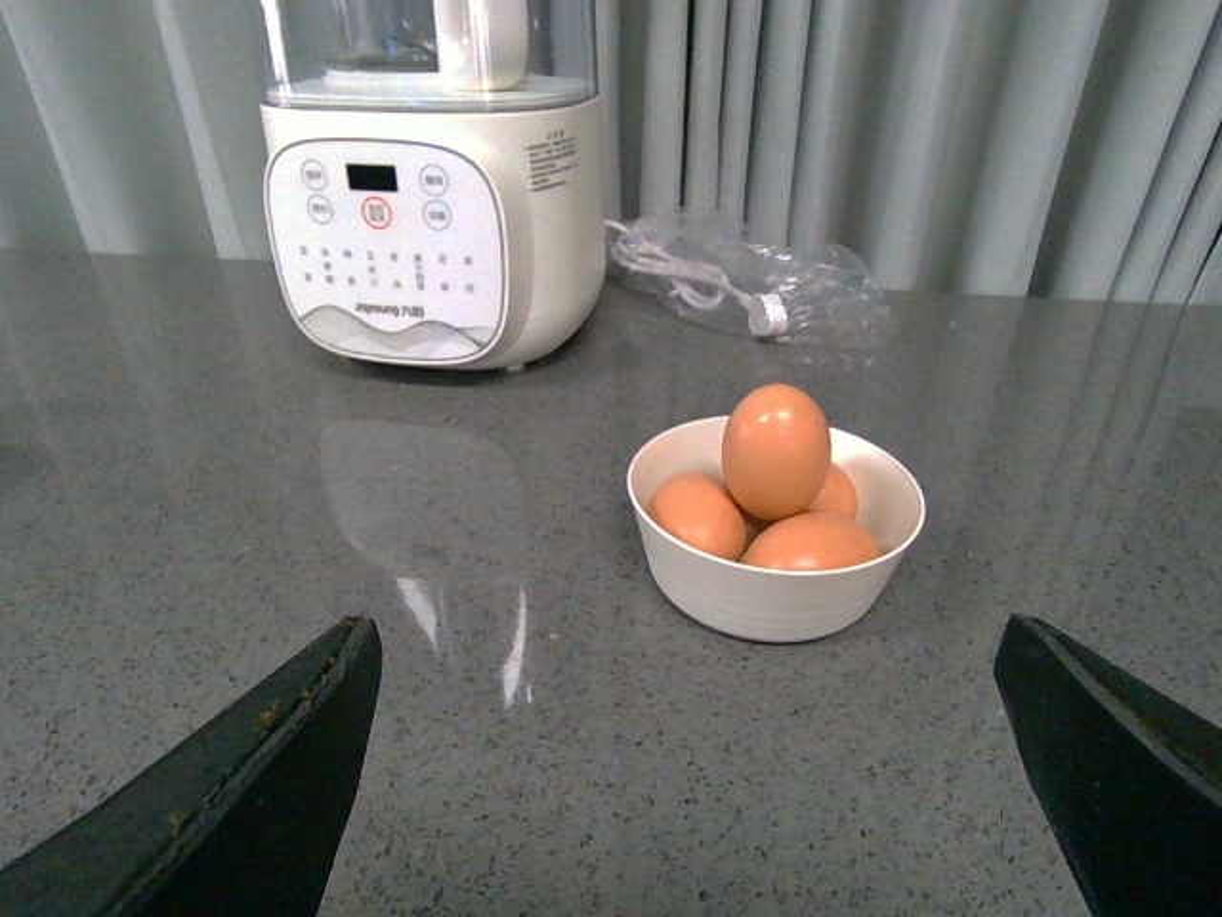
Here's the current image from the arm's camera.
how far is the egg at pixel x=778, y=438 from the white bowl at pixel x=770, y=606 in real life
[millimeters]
about 63 millimeters
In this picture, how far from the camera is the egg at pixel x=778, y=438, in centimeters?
about 28.9 centimeters
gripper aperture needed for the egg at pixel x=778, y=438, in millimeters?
about 41 millimeters
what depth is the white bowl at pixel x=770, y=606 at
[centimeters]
about 27.4 centimeters
